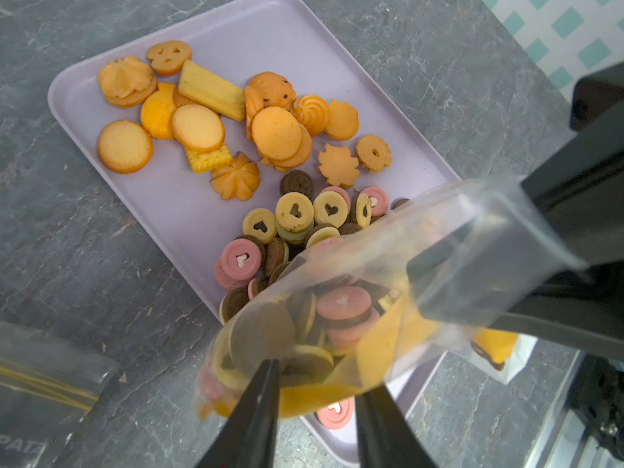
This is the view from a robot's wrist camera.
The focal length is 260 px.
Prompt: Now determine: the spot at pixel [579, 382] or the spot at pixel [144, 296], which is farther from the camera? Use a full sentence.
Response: Measured from the camera, the farther of the spot at pixel [579, 382] and the spot at pixel [144, 296] is the spot at pixel [579, 382].

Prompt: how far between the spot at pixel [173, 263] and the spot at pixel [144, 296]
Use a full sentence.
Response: distance from the spot at pixel [173, 263] to the spot at pixel [144, 296] is roughly 29 millimeters

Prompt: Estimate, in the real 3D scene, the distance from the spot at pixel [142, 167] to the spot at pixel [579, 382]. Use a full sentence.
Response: The straight-line distance between the spot at pixel [142, 167] and the spot at pixel [579, 382] is 465 millimeters.

